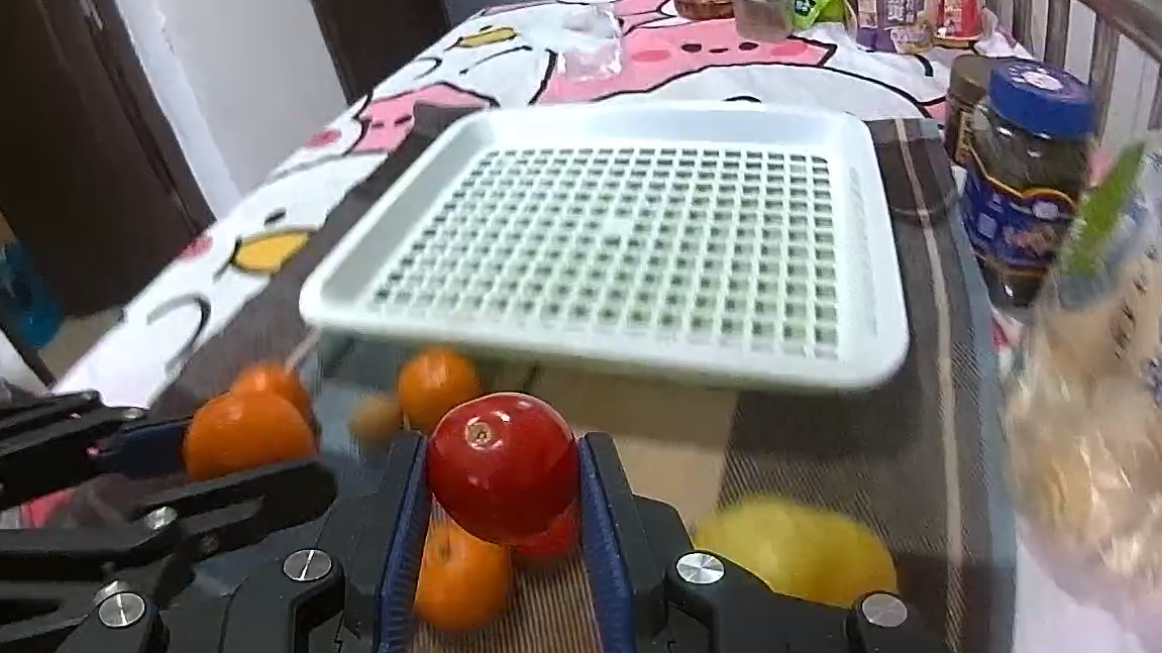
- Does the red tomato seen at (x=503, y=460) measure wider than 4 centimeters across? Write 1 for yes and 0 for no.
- 0
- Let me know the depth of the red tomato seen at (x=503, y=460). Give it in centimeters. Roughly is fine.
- 10 centimeters
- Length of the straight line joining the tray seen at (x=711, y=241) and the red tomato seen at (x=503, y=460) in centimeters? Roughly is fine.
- 27 centimeters
